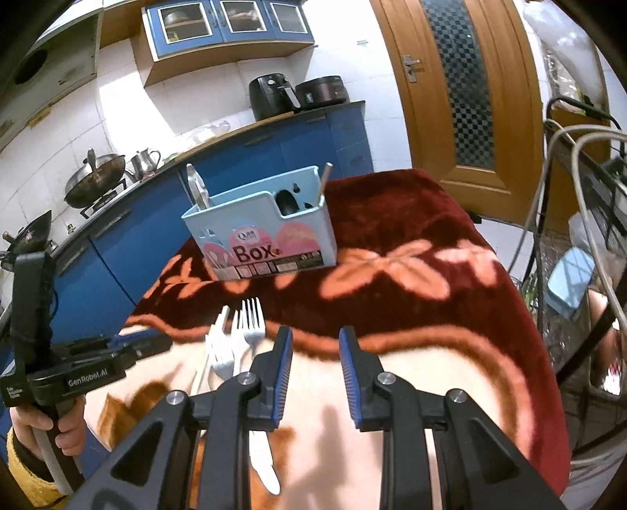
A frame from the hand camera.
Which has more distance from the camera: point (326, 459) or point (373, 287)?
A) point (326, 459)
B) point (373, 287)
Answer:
B)
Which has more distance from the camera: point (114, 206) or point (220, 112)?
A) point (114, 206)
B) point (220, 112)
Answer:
B)
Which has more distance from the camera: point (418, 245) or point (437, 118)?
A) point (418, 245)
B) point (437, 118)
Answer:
B)
